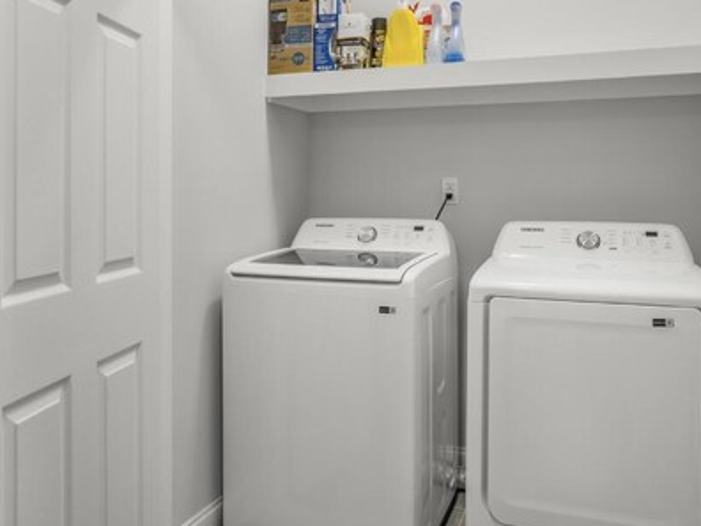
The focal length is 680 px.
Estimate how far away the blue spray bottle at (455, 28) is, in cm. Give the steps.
Edges: (454, 0), (454, 63)
Physical size ≈ 21.7 cm
Size in the image = 63 - 0 = 63 px
Distance from the camera = focal length · physical size / size in the image = 680 · 21.7 / 63 = 234.2 cm
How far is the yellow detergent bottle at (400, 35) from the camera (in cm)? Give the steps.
Edges: (402, 3), (402, 67)
Physical size ≈ 22.8 cm
Size in the image = 67 - 3 = 64 px
Distance from the camera = focal length · physical size / size in the image = 680 · 22.8 / 64 = 242.2 cm
